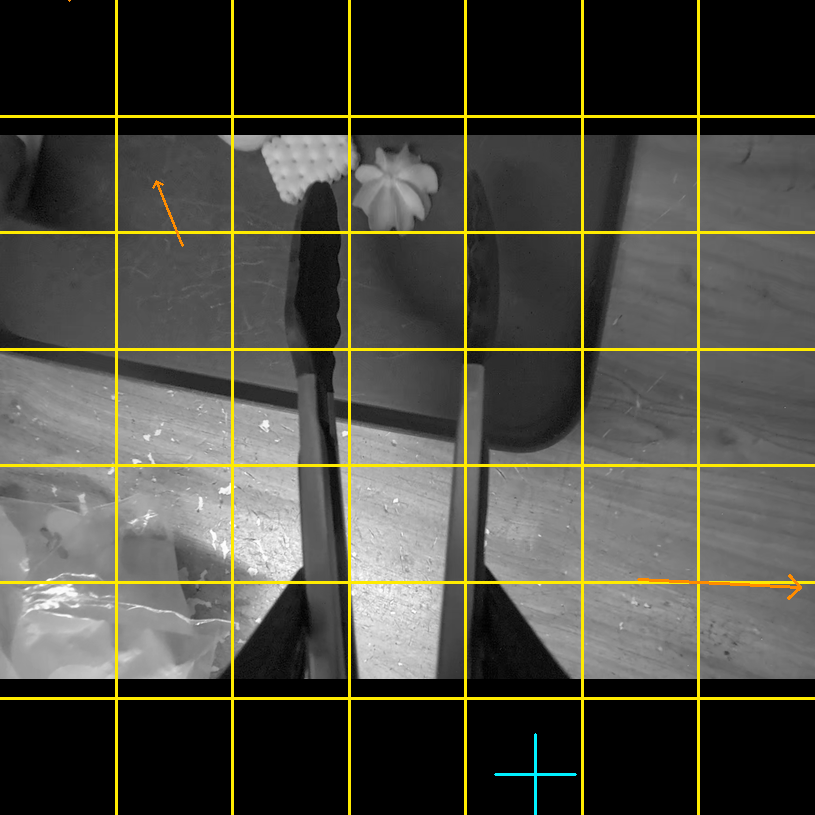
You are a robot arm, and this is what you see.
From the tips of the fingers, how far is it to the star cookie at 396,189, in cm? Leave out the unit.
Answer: 17
